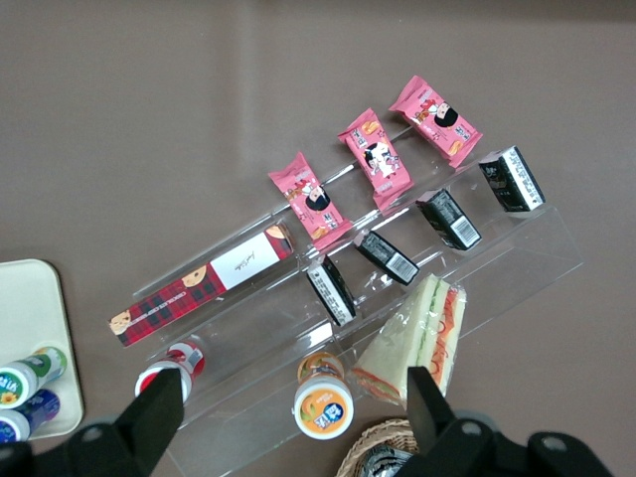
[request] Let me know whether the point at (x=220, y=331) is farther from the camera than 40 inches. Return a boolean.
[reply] false
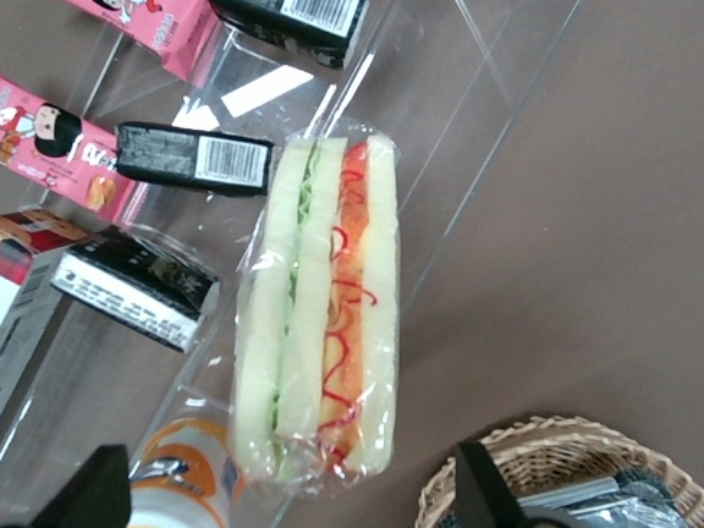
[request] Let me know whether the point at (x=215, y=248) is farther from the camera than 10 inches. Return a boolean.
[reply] true
